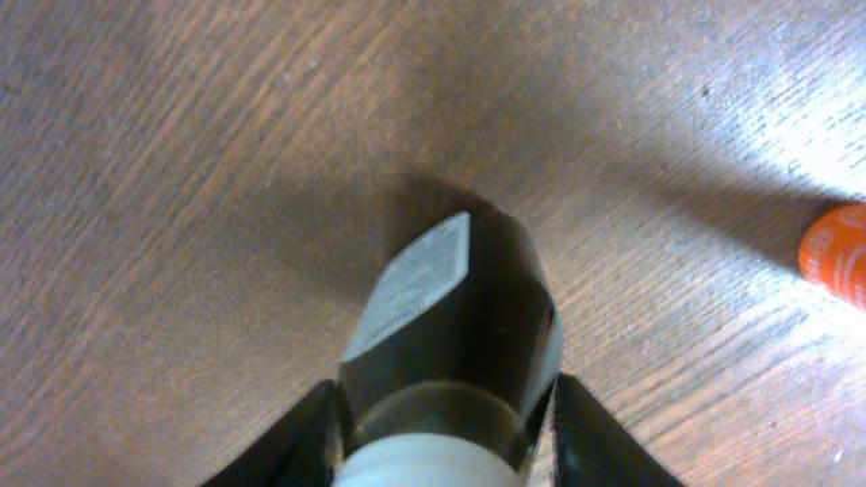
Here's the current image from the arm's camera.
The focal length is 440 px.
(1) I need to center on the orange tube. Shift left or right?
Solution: right
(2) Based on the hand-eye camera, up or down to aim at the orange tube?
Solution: up
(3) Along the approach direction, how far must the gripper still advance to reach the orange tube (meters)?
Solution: 0.041
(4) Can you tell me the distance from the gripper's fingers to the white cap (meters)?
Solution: 0.037
